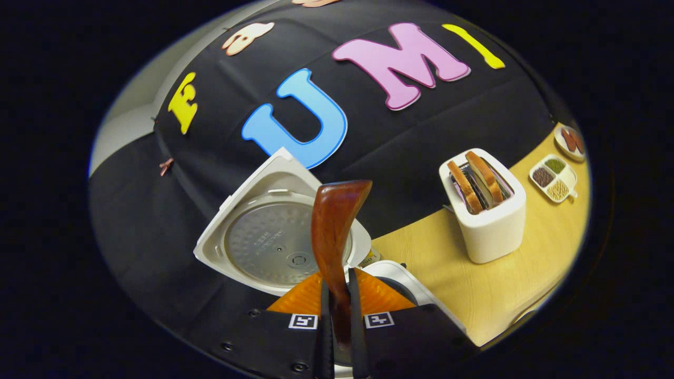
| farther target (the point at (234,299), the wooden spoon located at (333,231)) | The point at (234,299). |
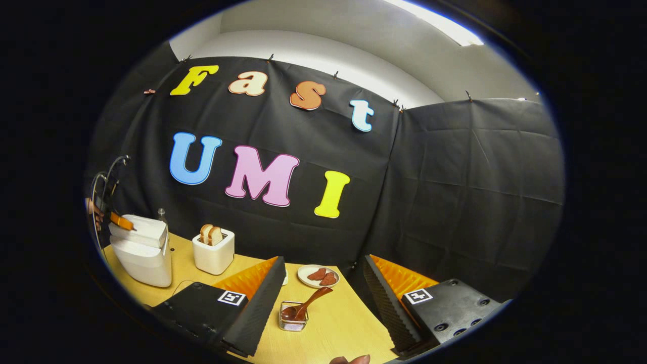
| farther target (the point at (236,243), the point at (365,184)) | The point at (365,184). |
